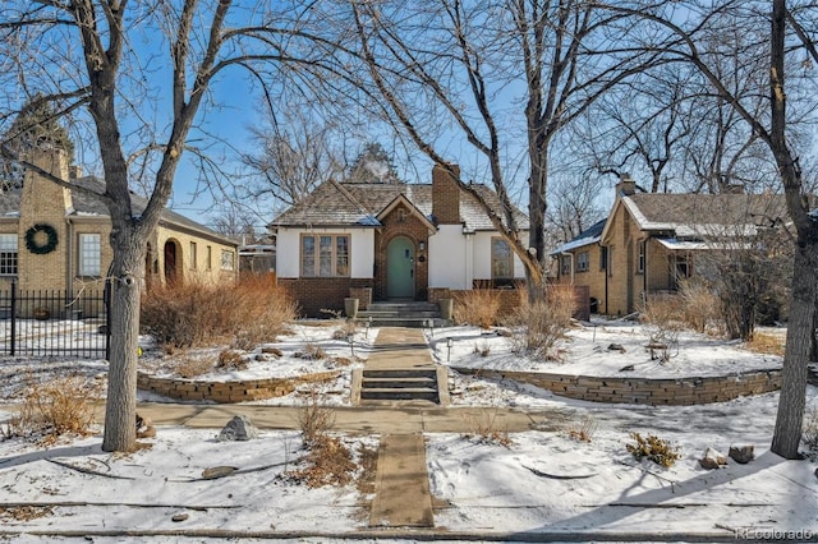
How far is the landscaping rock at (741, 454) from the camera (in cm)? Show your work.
Endpoints: (727, 454), (754, 454)
True size ≈ 27.7 cm
Size in pixels = 754 - 727 = 27 px
Focal length ≈ 490 px
Distance from the camera = focal length · true size / size in pixels = 490 · 27.7 / 27 = 502.7 cm
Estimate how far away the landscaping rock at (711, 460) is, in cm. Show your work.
Endpoints: (698, 460), (727, 460)
True size ≈ 29.1 cm
Size in pixels = 727 - 698 = 29 px
Distance from the camera = focal length · true size / size in pixels = 490 · 29.1 / 29 = 491.7 cm
